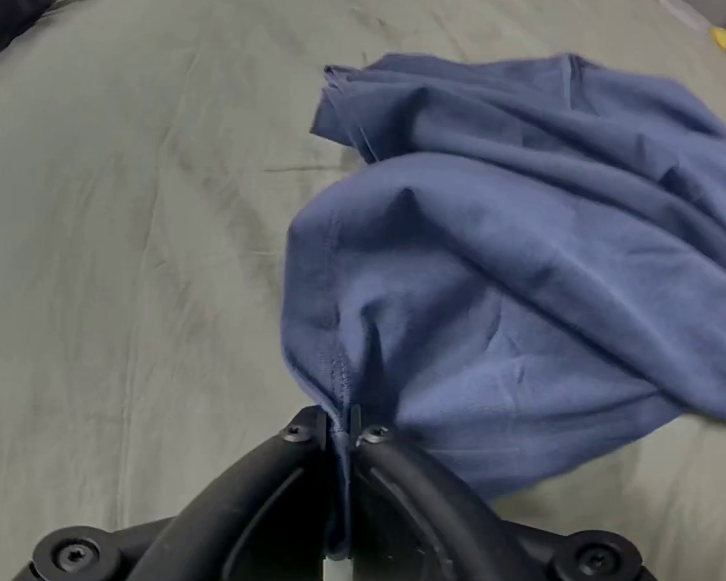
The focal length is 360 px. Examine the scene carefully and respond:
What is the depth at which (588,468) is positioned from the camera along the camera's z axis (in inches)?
5.88

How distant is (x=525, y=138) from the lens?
198 millimetres

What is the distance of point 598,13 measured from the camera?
0.384m

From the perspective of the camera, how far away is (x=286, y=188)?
0.665 feet

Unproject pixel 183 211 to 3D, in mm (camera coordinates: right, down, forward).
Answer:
(-106, -45, 194)

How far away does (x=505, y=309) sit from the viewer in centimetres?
16.8

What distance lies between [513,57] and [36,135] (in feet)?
1.537

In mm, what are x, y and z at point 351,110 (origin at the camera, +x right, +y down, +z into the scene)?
(-5, -101, 187)

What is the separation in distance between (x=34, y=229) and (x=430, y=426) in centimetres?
28.0

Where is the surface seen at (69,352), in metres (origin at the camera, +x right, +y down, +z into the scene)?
(-0.158, 0.039, 0.155)

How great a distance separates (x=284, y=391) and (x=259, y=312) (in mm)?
40

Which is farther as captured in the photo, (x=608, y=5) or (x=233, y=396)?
(x=608, y=5)

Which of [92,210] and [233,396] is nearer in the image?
[233,396]

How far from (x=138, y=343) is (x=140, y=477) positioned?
0.067 meters

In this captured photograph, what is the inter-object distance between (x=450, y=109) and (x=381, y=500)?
0.651 feet

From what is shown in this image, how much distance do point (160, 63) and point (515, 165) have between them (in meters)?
0.325

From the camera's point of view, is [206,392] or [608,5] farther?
[608,5]

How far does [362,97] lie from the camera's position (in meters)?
0.186

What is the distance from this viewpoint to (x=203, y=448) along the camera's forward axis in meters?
0.145

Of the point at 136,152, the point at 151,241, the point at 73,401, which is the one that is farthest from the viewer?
the point at 136,152

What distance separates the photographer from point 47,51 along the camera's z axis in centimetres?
31.1

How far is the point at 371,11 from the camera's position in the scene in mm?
307

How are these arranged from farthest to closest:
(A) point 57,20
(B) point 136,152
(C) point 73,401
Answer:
(A) point 57,20
(B) point 136,152
(C) point 73,401
